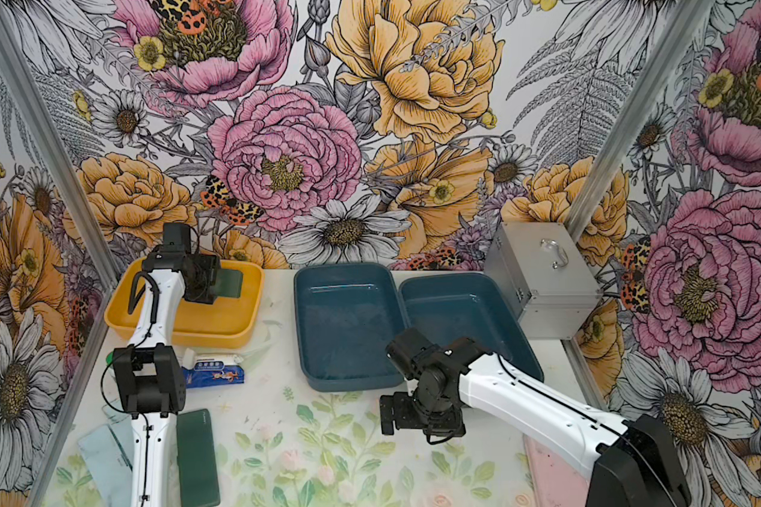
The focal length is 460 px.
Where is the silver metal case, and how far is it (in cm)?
(537, 267), 104.7 cm
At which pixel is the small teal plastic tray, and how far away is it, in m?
(328, 295), 1.176 m
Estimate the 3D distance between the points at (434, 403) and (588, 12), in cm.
74.2
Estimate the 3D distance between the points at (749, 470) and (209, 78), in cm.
113.5
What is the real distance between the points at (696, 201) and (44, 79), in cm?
121.4
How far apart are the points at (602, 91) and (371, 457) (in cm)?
86.3
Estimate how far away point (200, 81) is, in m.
0.892
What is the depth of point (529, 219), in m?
1.151
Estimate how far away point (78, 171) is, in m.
1.036
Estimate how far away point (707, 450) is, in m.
0.779
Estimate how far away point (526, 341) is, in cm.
101.1
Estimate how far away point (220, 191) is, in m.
1.081
